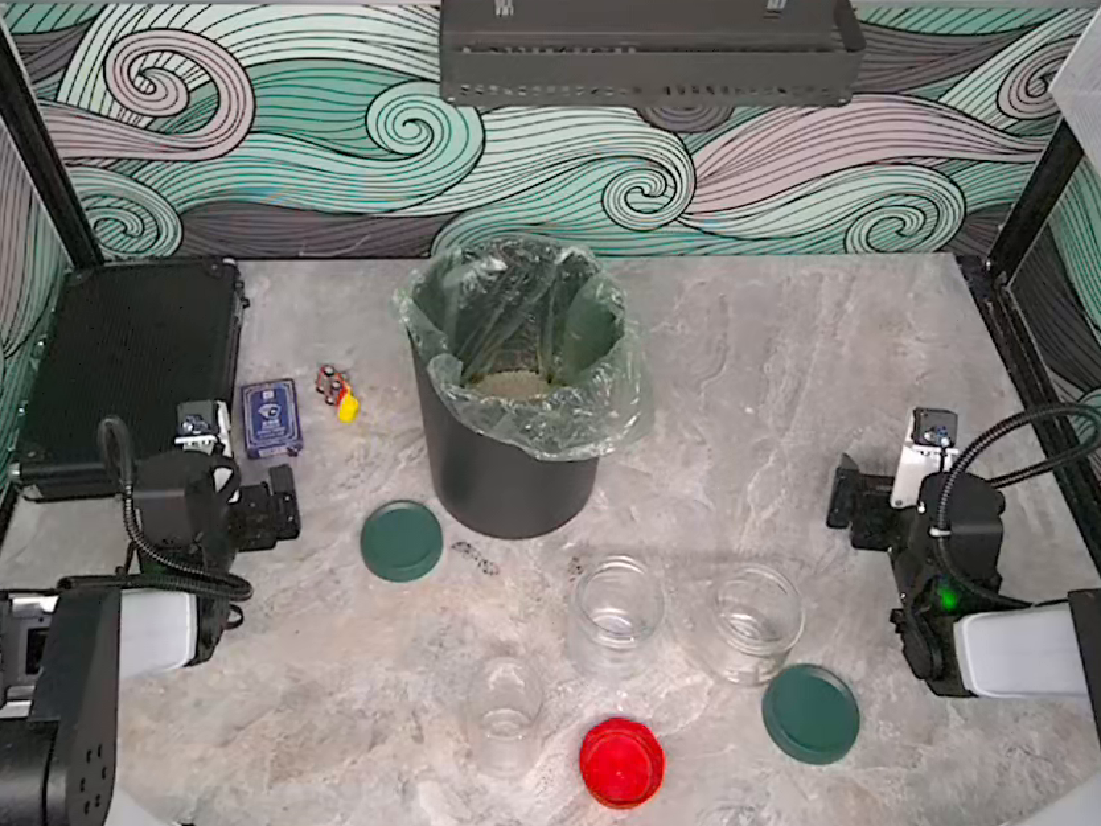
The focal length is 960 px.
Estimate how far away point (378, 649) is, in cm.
90.9
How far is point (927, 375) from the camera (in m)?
1.129
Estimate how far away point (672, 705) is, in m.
0.879
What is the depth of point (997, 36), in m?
1.037
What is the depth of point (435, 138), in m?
1.146
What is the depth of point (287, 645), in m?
0.914
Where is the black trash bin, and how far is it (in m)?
(488, 483), 0.960 m
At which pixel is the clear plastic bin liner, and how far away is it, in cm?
(531, 346), 100.9 cm
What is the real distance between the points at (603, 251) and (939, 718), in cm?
65.6
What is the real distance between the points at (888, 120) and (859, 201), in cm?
12.7
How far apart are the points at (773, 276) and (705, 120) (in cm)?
23.2
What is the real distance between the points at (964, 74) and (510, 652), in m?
0.799
